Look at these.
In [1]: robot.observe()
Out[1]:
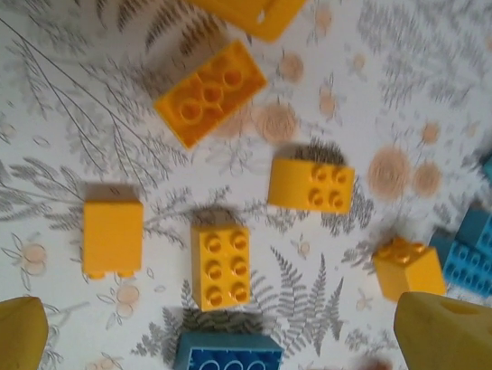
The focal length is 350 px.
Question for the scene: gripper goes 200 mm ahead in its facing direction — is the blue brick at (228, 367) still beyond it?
no
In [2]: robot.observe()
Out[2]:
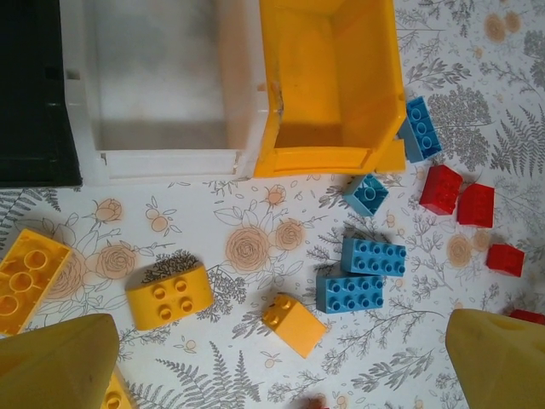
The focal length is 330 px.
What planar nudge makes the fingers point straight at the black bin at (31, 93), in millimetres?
154 left and 45 up
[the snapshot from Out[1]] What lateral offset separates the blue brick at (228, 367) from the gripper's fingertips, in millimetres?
8 right
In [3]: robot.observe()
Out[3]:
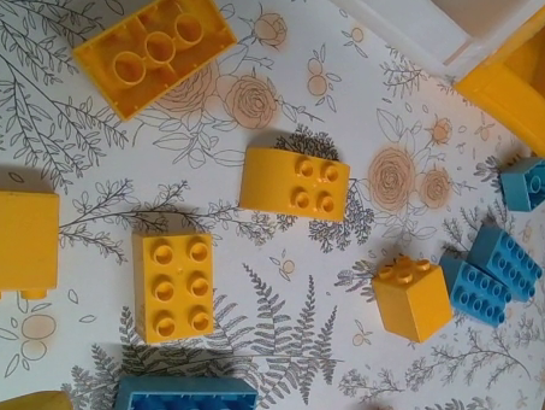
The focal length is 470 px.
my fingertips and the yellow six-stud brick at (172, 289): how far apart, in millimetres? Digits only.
126
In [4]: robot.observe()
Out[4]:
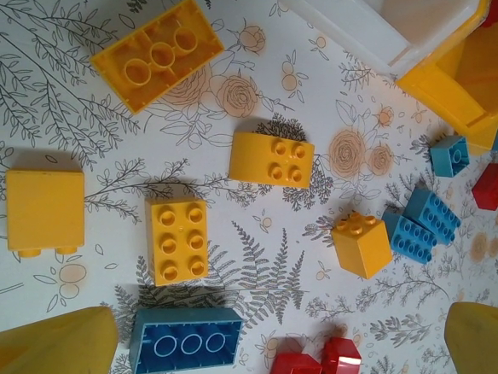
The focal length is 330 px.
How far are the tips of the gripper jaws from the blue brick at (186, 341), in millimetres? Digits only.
141
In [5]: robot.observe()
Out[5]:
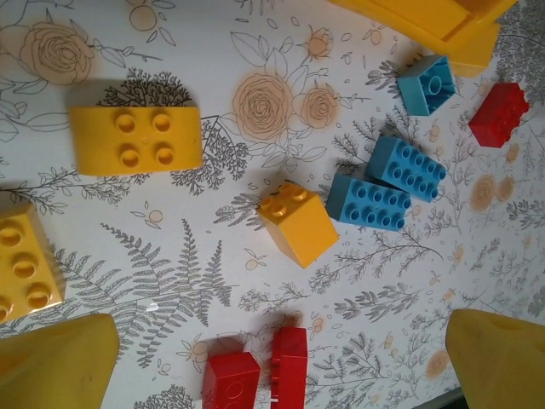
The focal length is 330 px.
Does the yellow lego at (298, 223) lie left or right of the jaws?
right
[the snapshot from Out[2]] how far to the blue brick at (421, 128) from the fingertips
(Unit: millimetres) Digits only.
328
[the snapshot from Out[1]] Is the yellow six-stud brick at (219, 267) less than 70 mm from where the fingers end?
no
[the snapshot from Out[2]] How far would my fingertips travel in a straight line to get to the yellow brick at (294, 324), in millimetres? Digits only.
191
